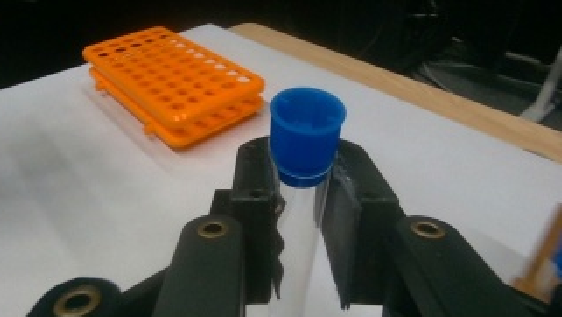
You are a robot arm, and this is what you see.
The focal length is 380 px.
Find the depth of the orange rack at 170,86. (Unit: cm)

Roughly 41.4 cm.

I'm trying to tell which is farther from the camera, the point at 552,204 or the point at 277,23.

The point at 277,23 lies farther out.

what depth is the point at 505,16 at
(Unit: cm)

About 152.3 cm.

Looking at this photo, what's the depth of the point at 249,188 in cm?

Depth: 7.5 cm.

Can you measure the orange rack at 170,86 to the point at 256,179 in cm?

approx 36.6 cm

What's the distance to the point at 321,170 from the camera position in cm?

Approximately 7.6 cm.

